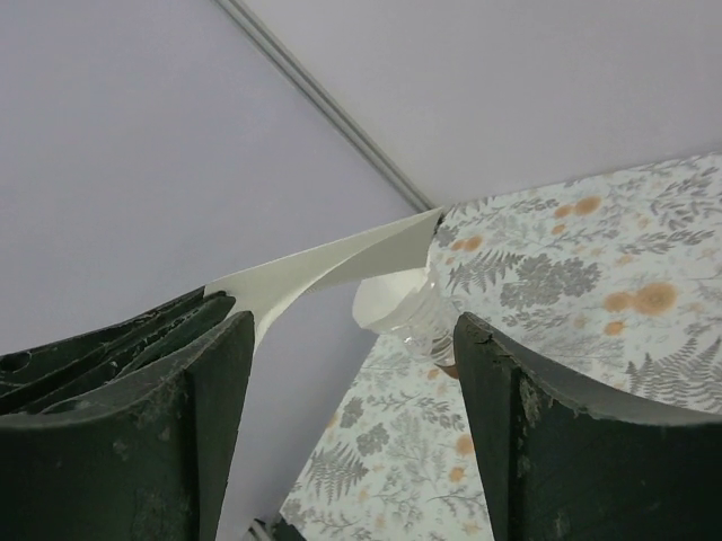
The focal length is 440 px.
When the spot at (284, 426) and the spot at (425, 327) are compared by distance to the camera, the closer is the spot at (425, 327).
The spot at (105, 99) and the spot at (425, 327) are 61.1 centimeters apart.
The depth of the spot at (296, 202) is 86.0 centimeters.
